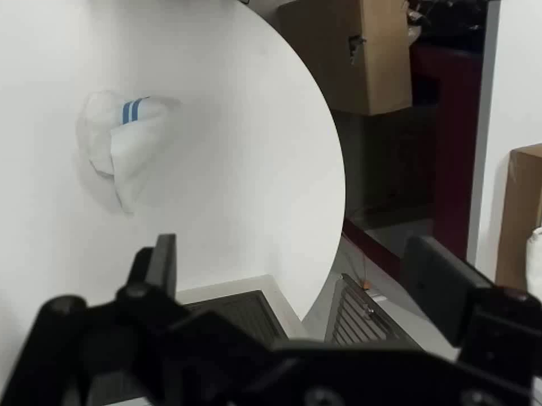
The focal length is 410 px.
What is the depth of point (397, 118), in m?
1.684
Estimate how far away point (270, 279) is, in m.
0.861
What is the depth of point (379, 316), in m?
0.446
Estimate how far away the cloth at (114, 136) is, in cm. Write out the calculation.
Actual size ~ 14.5 cm
Edges: (79, 118), (153, 157)
Size in pixels = sqrt((153 - 79)**2 + (157 - 118)**2) = 84 px
Depth = focal length * actual size / size in pixels = 410 * 14.5 / 84 = 70.8 cm
